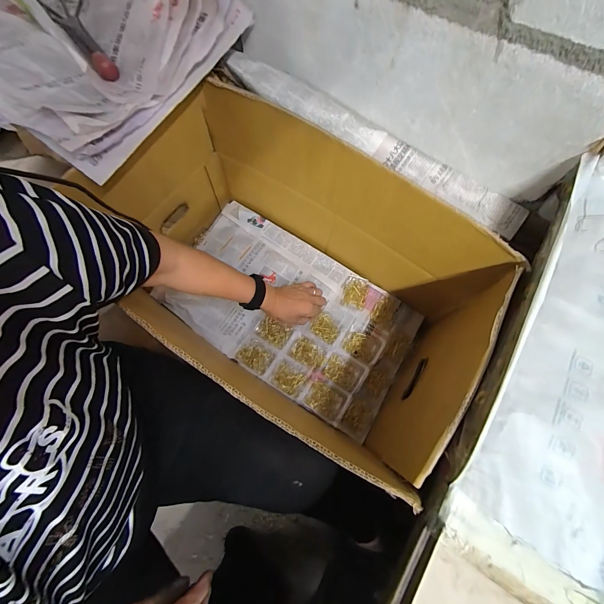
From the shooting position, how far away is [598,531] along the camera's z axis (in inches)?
10.44

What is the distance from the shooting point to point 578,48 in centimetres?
31.9

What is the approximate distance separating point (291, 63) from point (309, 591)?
1.329 m

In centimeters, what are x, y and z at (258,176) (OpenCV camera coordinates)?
(-9.2, -26.7, 61.2)

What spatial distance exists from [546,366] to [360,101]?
49.3 centimetres

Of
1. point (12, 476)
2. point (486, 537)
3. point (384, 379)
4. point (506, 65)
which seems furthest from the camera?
point (384, 379)

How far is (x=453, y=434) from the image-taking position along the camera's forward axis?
315 mm

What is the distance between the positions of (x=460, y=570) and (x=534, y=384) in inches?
7.55

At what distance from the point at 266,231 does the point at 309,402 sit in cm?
41.7

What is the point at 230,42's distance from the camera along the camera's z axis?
0.457 m

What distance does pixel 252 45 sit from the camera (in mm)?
554

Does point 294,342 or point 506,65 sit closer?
point 506,65

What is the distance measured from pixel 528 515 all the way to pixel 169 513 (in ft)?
3.418

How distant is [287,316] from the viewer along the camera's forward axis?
55.9 centimetres

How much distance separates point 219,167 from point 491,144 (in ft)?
1.733

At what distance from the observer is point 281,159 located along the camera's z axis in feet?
1.773

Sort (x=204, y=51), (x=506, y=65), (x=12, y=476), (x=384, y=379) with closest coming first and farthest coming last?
1. (x=12, y=476)
2. (x=506, y=65)
3. (x=204, y=51)
4. (x=384, y=379)

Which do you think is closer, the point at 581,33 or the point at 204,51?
the point at 581,33

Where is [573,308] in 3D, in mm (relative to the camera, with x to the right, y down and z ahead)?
(320, 7, 339)

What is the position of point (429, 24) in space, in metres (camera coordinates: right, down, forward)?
(0.166, -0.360, 0.373)

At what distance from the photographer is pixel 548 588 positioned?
0.256m

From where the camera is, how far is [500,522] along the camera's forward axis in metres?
0.270

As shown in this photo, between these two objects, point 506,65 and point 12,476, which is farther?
point 506,65
